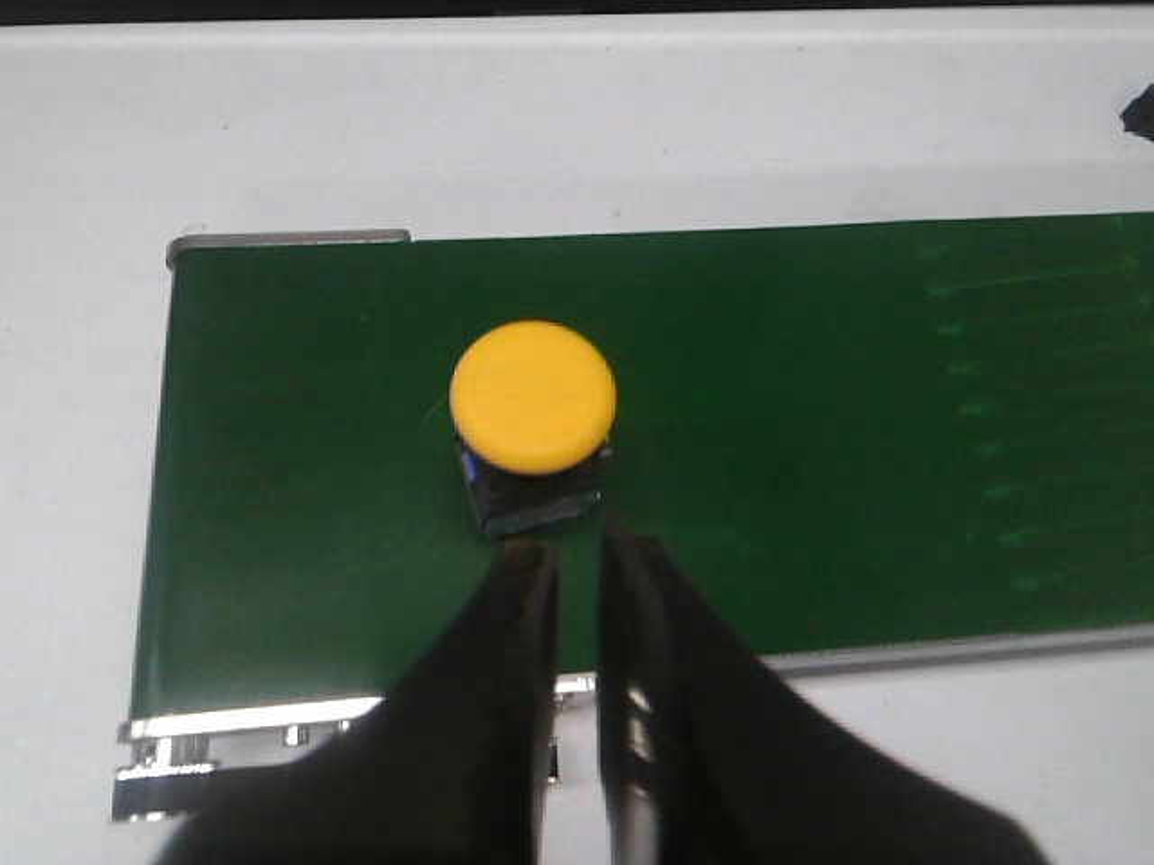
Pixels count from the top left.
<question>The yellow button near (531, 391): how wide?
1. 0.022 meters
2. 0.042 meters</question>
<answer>2</answer>
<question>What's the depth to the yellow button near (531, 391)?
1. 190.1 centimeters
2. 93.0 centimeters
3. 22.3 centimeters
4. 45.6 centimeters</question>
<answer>3</answer>
